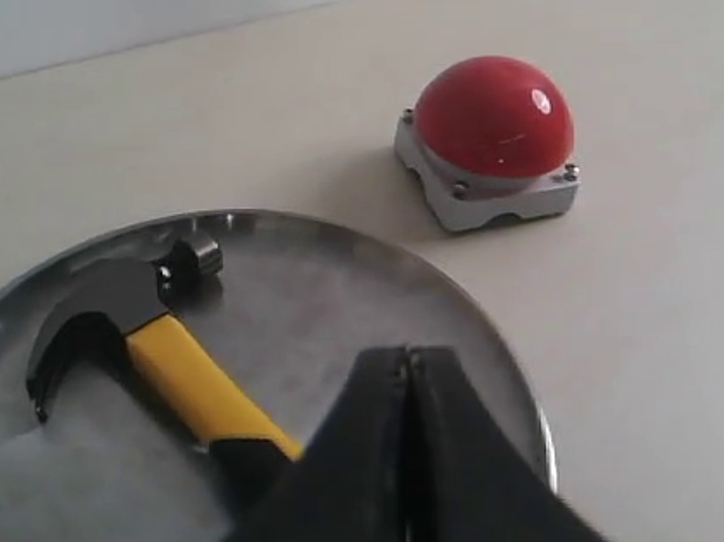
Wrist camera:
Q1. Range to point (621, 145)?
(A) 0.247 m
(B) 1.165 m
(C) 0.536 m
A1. C

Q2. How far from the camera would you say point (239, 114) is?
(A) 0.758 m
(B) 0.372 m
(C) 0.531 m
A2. C

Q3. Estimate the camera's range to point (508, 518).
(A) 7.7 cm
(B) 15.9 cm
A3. A

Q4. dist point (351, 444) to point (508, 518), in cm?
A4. 2.0 cm.

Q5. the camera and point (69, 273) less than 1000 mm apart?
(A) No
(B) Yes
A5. B

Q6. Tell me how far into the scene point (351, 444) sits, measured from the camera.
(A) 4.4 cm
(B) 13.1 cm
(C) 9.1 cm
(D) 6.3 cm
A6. C

